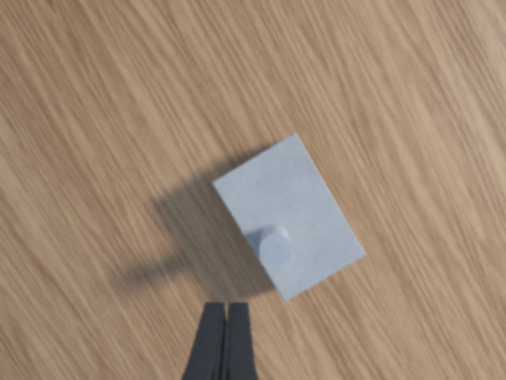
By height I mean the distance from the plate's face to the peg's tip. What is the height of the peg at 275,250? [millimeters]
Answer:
34 mm
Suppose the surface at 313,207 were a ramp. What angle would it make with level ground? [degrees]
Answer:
0°
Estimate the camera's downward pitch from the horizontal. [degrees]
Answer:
87°
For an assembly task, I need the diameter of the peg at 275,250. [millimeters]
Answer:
13 mm
